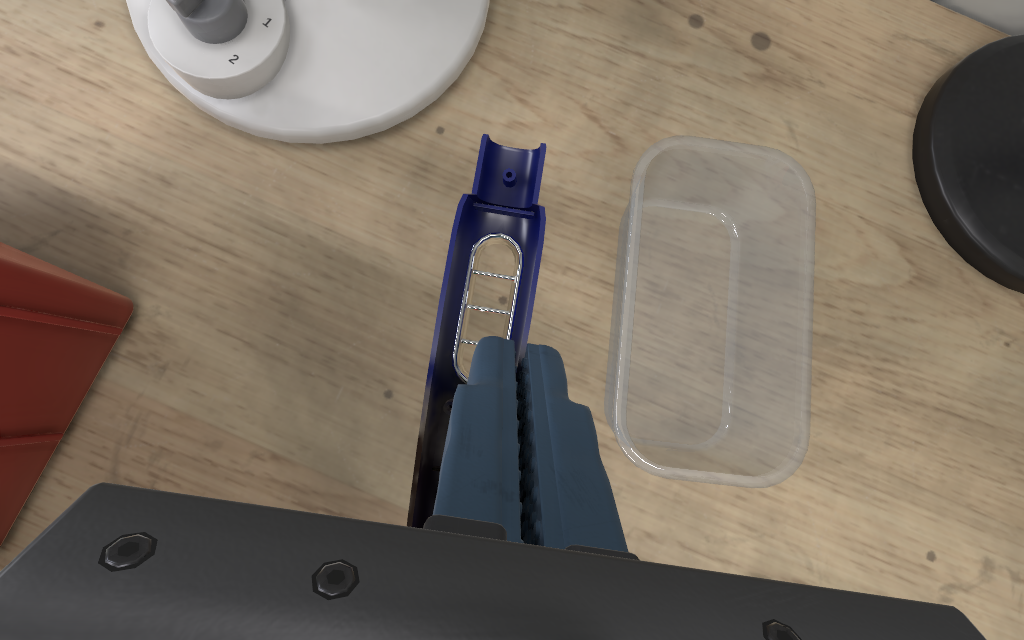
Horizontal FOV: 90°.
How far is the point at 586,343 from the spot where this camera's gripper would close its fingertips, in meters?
0.147

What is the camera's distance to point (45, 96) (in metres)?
0.294

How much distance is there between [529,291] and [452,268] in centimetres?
2.4

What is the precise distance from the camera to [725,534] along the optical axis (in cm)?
28.3

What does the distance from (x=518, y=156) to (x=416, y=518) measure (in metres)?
0.113

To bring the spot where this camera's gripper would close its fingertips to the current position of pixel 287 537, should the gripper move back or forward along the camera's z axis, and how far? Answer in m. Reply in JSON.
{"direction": "back", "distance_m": 0.095}

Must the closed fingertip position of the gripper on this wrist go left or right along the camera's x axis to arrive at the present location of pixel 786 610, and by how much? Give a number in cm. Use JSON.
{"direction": "right", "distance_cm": 3.3}

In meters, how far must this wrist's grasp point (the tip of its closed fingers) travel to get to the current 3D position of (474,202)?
0.051

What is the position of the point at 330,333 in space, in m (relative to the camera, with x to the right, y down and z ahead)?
(-0.100, 0.007, 0.285)

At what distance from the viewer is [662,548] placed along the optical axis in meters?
0.280

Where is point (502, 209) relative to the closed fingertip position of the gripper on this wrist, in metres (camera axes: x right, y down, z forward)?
(-0.003, -0.048, 0.001)

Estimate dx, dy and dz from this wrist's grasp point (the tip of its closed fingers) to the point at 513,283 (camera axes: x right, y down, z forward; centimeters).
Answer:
(0.0, -2.6, 0.7)

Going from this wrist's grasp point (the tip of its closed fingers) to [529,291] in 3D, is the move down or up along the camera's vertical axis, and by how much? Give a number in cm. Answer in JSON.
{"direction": "up", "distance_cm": 2.3}

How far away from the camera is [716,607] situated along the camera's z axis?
2.39 inches

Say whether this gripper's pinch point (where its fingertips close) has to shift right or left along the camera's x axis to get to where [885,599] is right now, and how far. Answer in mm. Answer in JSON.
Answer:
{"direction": "right", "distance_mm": 48}

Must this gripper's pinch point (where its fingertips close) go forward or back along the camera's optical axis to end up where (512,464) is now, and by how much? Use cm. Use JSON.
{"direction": "back", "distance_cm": 5.5}

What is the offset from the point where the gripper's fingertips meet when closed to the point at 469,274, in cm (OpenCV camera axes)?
(-1.4, -2.9, 0.6)

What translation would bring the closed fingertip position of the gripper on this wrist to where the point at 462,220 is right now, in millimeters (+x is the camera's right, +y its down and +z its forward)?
(-15, -44, 1)

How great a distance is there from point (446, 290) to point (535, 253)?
0.093 feet

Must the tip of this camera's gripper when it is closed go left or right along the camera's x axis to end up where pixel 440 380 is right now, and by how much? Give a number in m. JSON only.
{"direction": "left", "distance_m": 0.022}
